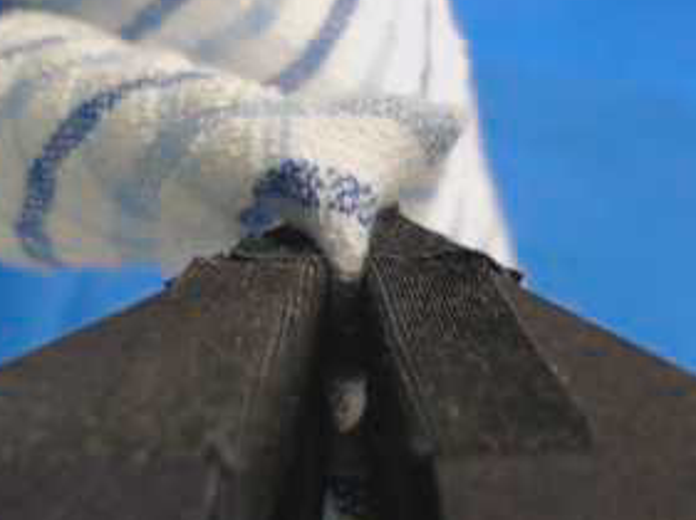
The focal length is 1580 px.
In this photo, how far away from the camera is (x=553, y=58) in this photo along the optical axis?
69.3 cm

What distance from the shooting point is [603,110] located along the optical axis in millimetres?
680

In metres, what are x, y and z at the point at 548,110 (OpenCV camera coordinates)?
(0.086, -0.065, 0.678)

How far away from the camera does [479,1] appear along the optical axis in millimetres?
709

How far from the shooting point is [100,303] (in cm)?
61.1

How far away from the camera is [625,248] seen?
2.100 ft

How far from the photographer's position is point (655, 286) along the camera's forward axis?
63.1 cm

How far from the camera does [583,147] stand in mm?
668

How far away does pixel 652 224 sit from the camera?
0.648 meters

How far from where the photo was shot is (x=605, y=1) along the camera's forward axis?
71.3 centimetres
